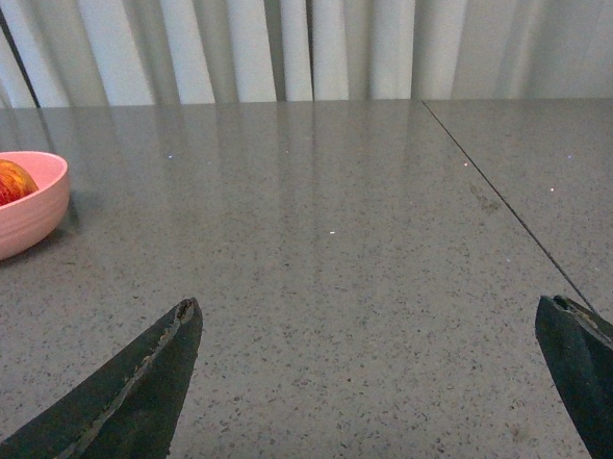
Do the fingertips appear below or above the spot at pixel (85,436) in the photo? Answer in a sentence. In the photo, the fingertips are above the spot at pixel (85,436).
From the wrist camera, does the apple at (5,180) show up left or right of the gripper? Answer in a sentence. With the gripper as reference, the apple at (5,180) sits to the left.
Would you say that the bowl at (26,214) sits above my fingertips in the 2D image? Yes.
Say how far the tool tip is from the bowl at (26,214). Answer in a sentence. Right now, the bowl at (26,214) is 11.8 inches from the gripper tips.
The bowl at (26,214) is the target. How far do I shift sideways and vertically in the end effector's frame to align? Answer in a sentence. The sideways and vertical offset from the gripper's axis to the bowl at (26,214) is 8.8 inches left and 3.2 inches down.
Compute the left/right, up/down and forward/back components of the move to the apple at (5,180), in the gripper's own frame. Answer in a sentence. Measured from the fingertips in the gripper's frame, the apple at (5,180) lies 10.2 inches left, 2.7 inches down and 8.5 inches forward.
